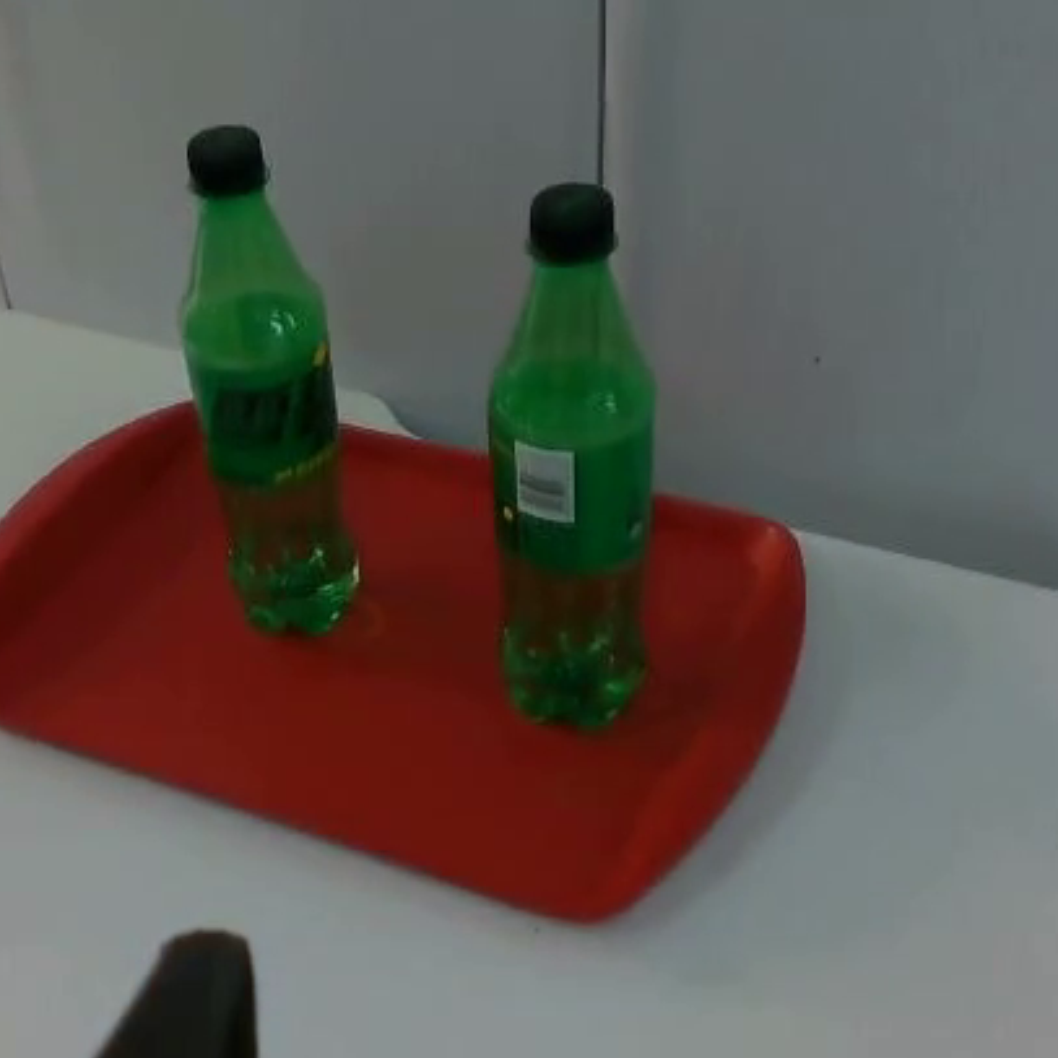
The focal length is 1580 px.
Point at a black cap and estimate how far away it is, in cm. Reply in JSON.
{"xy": [573, 214], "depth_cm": 54.1}
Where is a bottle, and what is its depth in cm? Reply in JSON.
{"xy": [256, 318], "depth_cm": 63.9}
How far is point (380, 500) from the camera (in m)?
0.819
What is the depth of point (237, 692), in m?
0.722
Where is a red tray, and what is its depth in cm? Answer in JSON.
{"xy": [94, 638], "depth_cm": 76.0}
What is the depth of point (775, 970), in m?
0.590
